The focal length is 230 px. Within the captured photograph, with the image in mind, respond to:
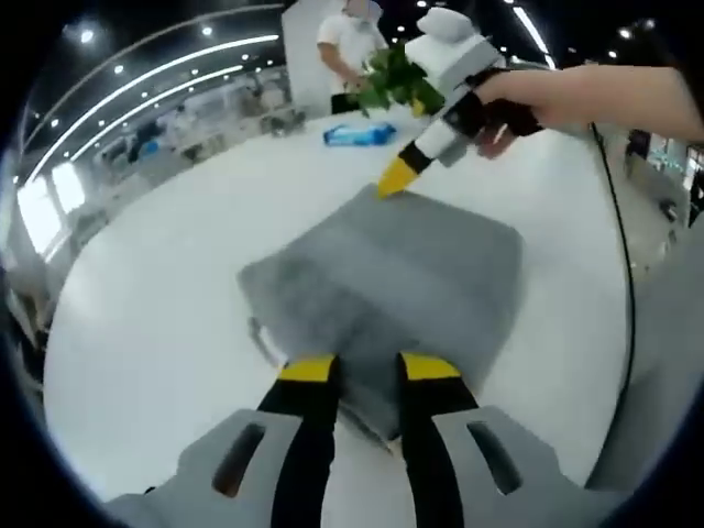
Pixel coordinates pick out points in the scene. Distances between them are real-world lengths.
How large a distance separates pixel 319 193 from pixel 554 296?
333mm

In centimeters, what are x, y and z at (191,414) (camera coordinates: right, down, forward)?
(-12.9, 11.8, 11.1)

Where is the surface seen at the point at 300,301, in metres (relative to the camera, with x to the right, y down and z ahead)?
(-0.039, 0.027, 0.145)

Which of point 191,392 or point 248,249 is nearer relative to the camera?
point 191,392

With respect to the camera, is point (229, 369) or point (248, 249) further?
point (248, 249)

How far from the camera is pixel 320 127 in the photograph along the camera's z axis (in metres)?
0.817

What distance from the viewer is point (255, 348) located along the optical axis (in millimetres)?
159

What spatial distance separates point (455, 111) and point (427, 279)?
0.435 feet

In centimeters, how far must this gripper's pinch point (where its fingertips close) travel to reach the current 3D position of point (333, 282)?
5.1

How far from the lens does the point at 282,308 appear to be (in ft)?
0.466

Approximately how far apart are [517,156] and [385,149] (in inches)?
13.74

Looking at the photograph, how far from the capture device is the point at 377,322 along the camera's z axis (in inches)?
5.15

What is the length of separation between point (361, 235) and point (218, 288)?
0.157m

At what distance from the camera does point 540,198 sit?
29.6cm

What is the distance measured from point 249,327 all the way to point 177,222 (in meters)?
0.336

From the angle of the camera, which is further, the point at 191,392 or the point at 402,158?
the point at 402,158

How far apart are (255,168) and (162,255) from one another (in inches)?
12.39

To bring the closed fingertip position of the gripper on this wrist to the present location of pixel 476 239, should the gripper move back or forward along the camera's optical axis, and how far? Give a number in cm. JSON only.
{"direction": "forward", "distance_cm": 4.4}

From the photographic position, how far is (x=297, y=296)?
0.149 m

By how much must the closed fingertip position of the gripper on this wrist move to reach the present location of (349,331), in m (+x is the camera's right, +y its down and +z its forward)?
(-0.005, -0.010, 0.003)

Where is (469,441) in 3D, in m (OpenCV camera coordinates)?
(0.030, 0.051, 0.046)

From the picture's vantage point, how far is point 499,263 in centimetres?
14.8

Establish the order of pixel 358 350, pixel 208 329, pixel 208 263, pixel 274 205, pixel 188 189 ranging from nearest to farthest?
pixel 358 350, pixel 208 329, pixel 208 263, pixel 274 205, pixel 188 189

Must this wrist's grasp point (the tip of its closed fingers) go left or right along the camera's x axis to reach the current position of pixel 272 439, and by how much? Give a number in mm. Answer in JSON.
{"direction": "left", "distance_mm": 23}

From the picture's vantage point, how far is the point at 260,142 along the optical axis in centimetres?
77.2

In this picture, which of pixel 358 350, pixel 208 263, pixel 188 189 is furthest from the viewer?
pixel 188 189

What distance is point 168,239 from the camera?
30.2 centimetres
